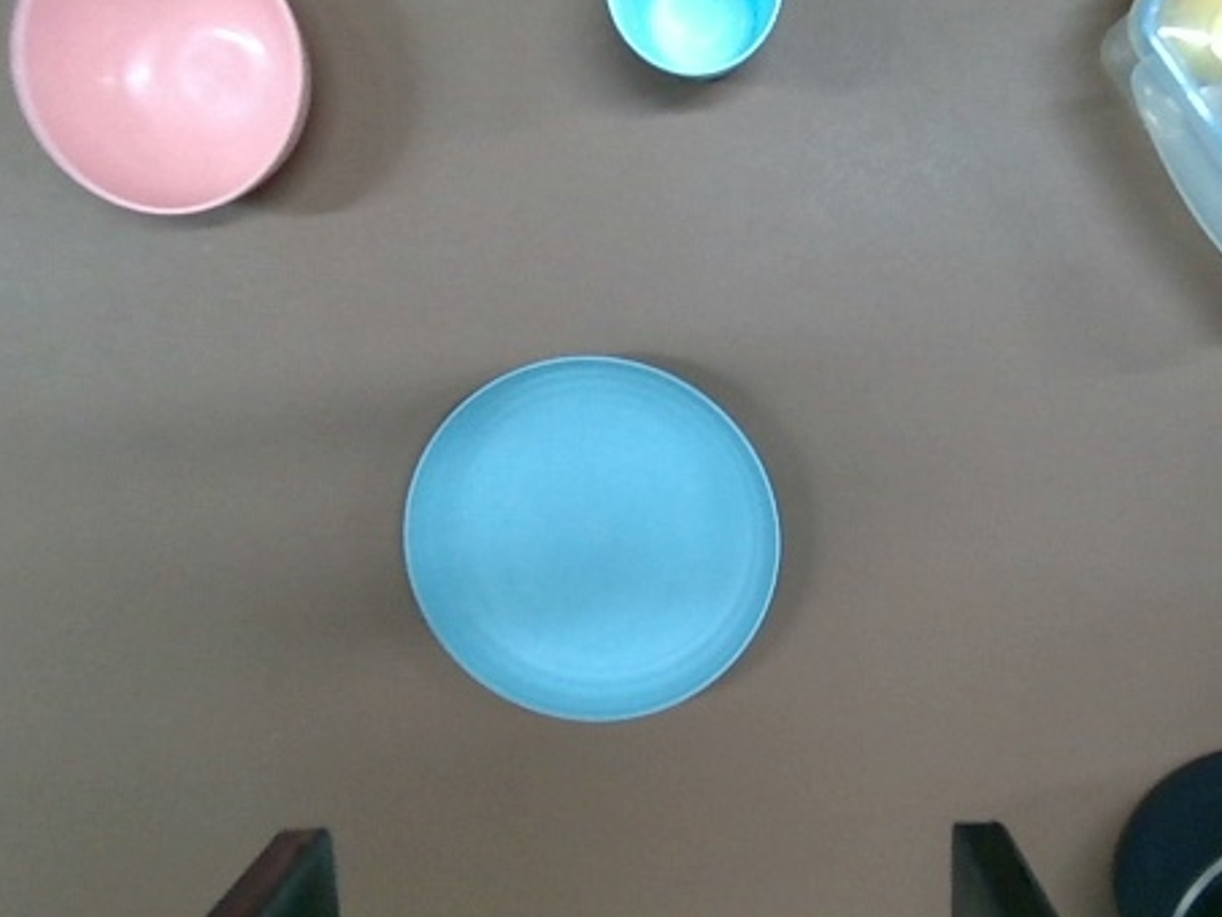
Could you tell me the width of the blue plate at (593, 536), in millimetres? 200 mm
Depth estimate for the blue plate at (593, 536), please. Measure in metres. 0.568 m
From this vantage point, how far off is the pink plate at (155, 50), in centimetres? 51.3 cm
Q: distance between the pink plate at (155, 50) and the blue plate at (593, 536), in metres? 0.328 m
